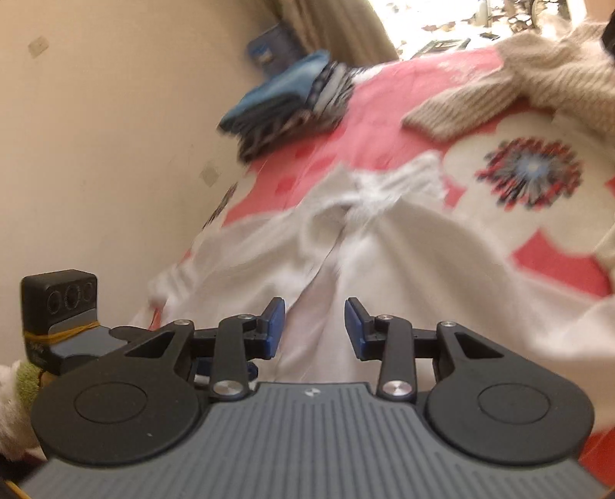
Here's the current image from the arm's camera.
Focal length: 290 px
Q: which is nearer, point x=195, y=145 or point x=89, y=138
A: point x=89, y=138
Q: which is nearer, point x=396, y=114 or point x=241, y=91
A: point x=396, y=114
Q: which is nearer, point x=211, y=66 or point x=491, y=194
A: point x=491, y=194
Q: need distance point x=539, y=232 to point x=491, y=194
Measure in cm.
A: roughly 7.3 cm
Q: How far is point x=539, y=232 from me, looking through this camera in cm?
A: roughly 19.8 cm
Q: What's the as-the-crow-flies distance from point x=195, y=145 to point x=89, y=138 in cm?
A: roughly 50.3 cm
